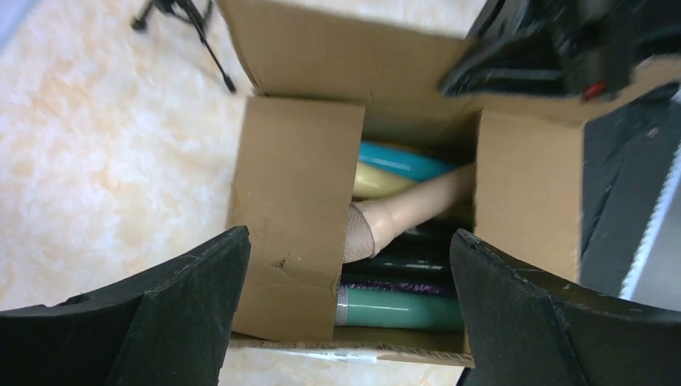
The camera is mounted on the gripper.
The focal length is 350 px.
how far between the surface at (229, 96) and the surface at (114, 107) approx. 0.148 meters
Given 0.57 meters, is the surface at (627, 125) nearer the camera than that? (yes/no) yes
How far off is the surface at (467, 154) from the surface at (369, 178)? approx. 0.115 meters
